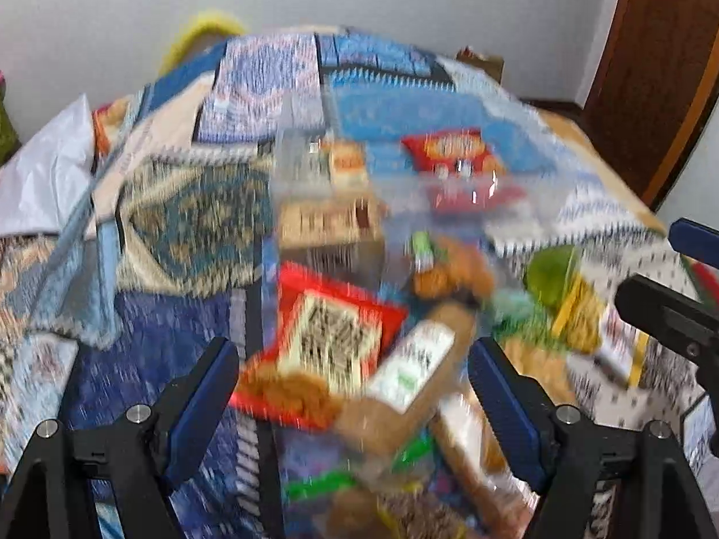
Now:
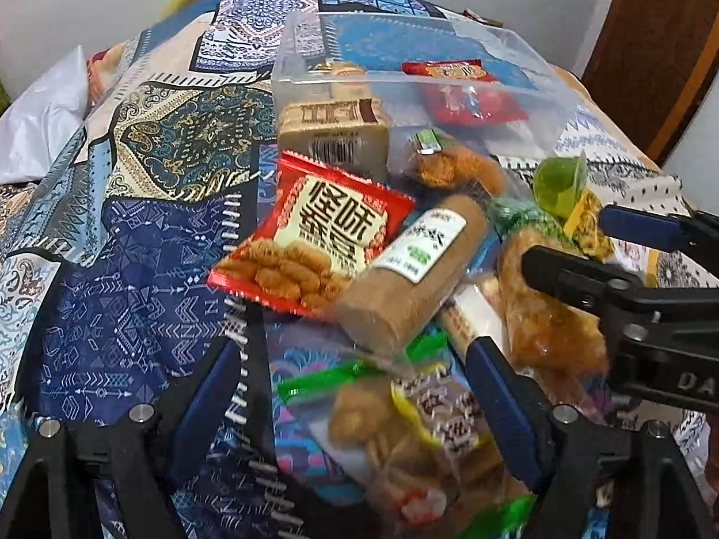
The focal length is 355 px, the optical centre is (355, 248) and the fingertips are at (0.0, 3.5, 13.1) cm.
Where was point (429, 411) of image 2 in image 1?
[405, 525]
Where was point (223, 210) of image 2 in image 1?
[230, 311]
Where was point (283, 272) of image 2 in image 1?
[287, 391]
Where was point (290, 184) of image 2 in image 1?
[290, 305]
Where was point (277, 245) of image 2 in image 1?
[280, 372]
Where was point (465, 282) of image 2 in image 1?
[452, 389]
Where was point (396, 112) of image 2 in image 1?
[394, 199]
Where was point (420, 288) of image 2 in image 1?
[406, 415]
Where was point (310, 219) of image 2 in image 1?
[309, 339]
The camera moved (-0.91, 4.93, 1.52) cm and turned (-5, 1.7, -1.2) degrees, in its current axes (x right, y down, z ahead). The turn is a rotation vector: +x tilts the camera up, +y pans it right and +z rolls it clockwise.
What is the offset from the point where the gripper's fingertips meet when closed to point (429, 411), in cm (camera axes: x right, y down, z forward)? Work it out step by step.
Match in image 1: (405, 525)
Lens distortion: too large to triangulate
Depth by eye: about 10.6 cm
Right of the camera: about 2.4 cm
Down from the camera: about 5.3 cm
From the fingertips = (right, down, depth) - fingertips = (2.4, 5.3, 10.6) - (0.0, 3.5, 13.1) = (2.4, 1.8, -2.5) cm
Would the fingertips close on that exact spot? maybe
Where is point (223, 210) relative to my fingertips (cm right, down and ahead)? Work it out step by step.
Match in image 1: (230, 311)
Lens distortion: too large to triangulate
Depth by eye: about 23.8 cm
Right of the camera: about -9.4 cm
Down from the camera: about -2.7 cm
From the fingertips = (right, down, depth) - fingertips = (-9.4, -2.7, 23.8) - (0.0, 3.5, 13.1) = (-9.4, -6.2, 10.7) cm
Would the fingertips close on that exact spot? no
